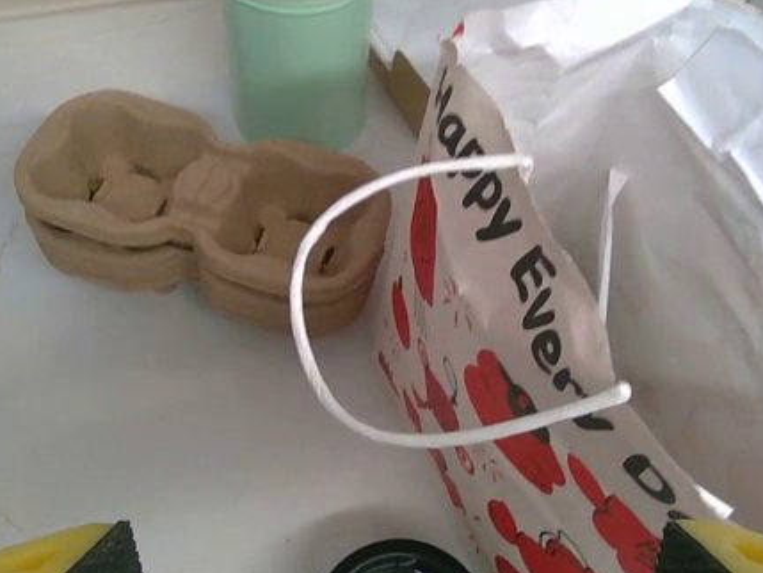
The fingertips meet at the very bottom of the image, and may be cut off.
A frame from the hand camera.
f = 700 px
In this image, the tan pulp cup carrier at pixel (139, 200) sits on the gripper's left.
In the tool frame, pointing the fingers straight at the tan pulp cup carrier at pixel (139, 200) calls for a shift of 15.8 cm to the left and 6.4 cm down.
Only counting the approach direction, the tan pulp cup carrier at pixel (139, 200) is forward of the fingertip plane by 35.3 cm.
